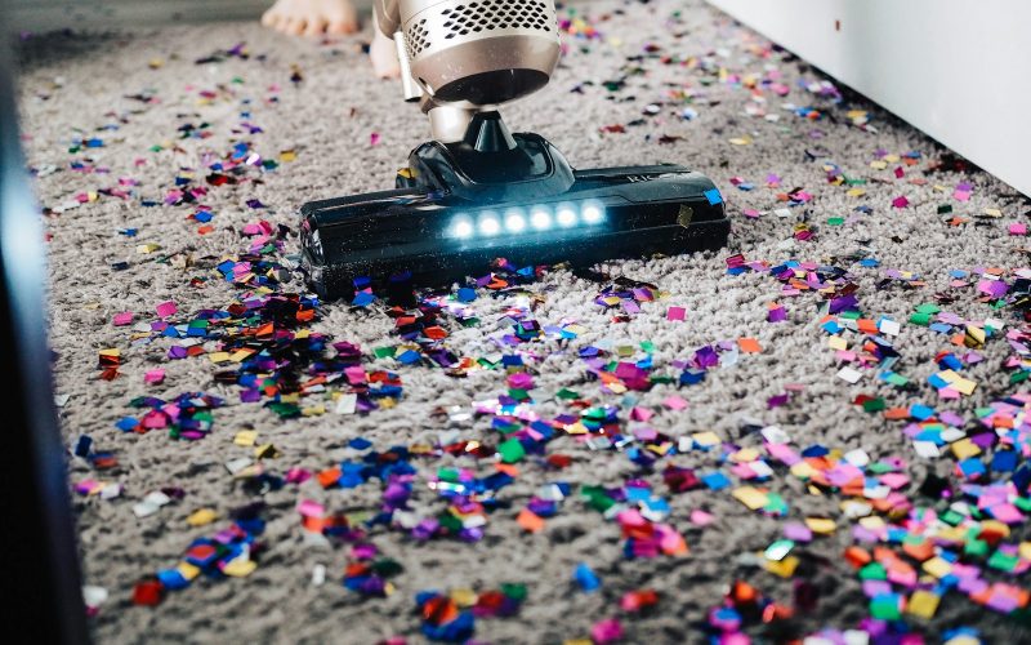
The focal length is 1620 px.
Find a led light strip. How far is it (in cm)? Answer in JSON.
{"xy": [525, 222], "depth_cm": 92.8}
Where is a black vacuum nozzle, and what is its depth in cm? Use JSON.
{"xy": [505, 213], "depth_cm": 92.6}
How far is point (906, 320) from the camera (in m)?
0.89
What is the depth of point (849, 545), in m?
0.73
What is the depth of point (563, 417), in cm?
81.1
